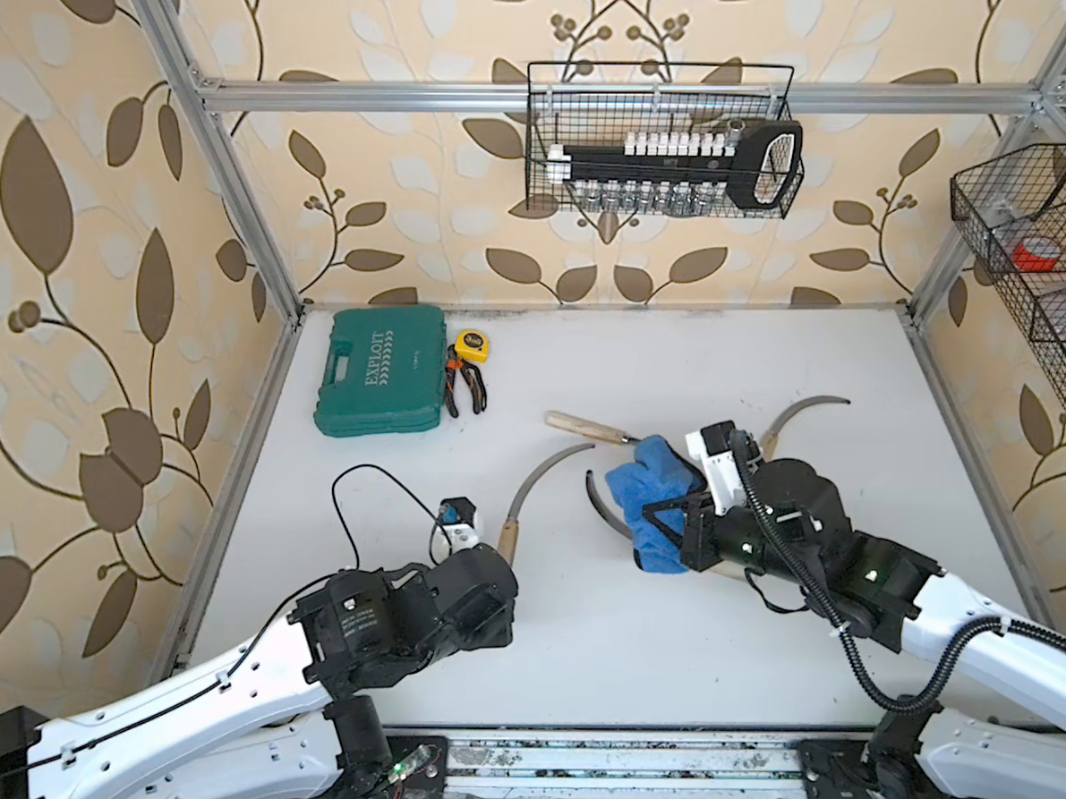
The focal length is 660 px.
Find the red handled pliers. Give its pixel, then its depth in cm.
(454, 363), 113.4 cm
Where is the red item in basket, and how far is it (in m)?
(1023, 259), 0.829 m
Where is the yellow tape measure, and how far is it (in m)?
(472, 344), 1.147 m
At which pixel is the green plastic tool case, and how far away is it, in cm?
(384, 369), 107.5 cm
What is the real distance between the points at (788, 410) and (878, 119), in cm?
46.0
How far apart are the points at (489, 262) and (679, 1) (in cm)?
52.4
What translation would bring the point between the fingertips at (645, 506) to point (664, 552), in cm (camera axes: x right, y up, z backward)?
1.7, -4.5, 2.7
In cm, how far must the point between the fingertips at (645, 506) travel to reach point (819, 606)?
23.8
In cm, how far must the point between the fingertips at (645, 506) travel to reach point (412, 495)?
26.5
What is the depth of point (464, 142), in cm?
100.7
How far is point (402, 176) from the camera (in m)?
1.057
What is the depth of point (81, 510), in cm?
75.4
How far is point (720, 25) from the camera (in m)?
0.867
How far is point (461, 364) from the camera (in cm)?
113.0
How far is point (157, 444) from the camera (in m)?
0.894
